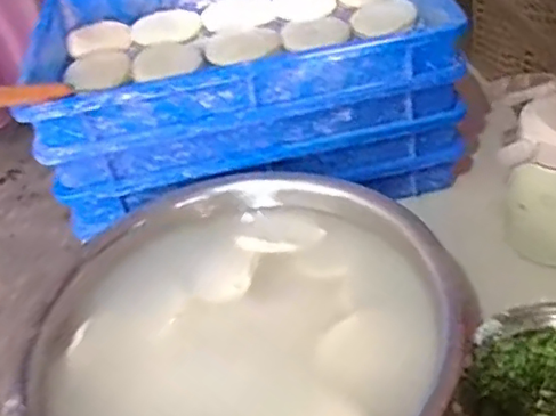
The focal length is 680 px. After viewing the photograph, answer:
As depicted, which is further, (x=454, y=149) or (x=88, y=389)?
(x=454, y=149)

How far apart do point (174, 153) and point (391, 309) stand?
0.975 feet

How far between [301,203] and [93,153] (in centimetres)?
22.4

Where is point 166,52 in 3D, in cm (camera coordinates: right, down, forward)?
(-13.5, -18.9, 83.7)

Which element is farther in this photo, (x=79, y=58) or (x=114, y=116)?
(x=79, y=58)

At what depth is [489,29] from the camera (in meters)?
1.614

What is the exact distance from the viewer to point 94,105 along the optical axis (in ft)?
2.221

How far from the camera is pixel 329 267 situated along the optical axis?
64.9 cm

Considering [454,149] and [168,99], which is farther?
[454,149]

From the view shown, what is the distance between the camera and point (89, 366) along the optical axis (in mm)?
619

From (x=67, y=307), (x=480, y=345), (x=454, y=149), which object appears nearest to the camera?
(x=480, y=345)

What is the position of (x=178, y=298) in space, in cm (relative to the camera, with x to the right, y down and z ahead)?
(-9.3, 8.5, 66.1)

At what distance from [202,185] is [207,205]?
2.5 centimetres

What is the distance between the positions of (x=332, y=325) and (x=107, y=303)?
0.719 feet

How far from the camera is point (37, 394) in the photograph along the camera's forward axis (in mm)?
586

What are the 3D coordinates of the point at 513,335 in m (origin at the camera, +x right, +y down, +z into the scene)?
(0.211, 0.115, 0.599)

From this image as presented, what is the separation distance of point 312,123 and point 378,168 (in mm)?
109

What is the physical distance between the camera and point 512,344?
0.595 m

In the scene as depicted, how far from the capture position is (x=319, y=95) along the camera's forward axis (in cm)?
70.6

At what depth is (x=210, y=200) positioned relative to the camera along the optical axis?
2.355ft

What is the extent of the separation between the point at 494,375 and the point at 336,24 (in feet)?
1.523

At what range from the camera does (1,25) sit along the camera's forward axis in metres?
2.123

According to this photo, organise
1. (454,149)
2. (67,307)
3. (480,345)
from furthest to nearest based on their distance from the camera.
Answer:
(454,149) → (67,307) → (480,345)
